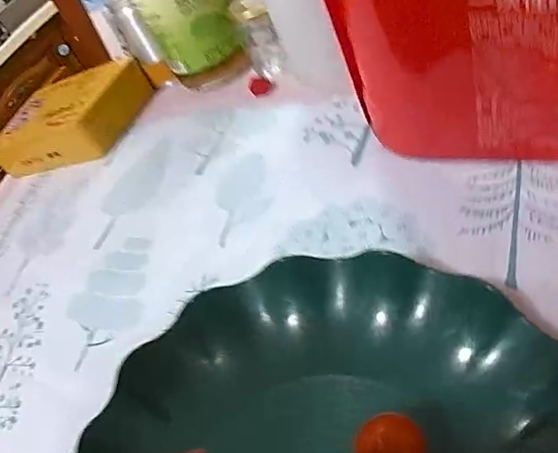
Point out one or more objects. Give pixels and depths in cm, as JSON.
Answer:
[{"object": "small tomato", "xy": [392, 446], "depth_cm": 15.0}, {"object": "plate", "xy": [353, 294], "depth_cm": 20.8}]

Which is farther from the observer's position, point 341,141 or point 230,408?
point 341,141

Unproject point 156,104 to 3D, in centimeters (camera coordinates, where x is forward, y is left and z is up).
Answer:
(45.1, 12.1, 12.4)

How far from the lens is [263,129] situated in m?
0.353

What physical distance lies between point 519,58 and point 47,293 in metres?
0.339

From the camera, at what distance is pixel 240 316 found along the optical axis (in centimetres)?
22.5

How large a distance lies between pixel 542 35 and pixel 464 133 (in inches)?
3.15

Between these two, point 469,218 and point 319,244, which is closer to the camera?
point 469,218

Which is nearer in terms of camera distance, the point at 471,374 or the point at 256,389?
the point at 471,374

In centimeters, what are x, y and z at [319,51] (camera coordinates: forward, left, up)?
(33.8, -2.6, 13.1)

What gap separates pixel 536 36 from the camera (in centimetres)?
17.6

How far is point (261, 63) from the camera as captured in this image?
15.53 inches

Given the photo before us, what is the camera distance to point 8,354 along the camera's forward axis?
312mm

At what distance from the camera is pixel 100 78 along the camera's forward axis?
1.443ft

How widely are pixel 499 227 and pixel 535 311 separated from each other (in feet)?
0.172

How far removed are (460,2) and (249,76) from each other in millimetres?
266

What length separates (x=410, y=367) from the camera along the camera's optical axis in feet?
0.616

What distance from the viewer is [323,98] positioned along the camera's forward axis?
35.4 centimetres
